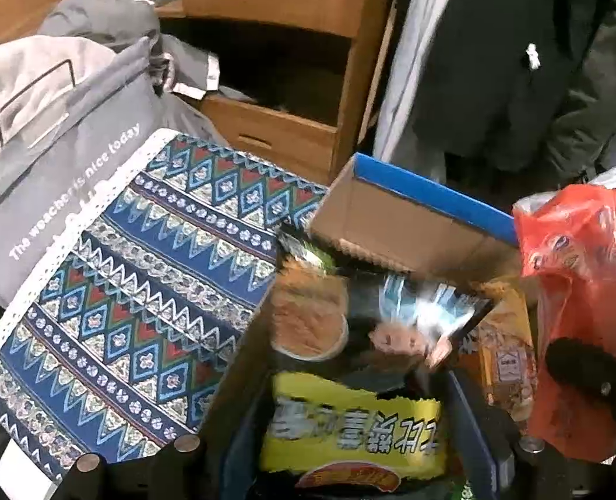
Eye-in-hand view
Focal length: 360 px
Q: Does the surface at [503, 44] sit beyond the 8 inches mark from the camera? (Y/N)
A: Y.
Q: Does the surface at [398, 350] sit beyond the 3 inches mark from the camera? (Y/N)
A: Y.
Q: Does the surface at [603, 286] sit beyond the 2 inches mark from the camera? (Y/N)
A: Y.
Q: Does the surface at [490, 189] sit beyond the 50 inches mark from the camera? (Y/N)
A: N.
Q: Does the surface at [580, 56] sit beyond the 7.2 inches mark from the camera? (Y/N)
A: Y.
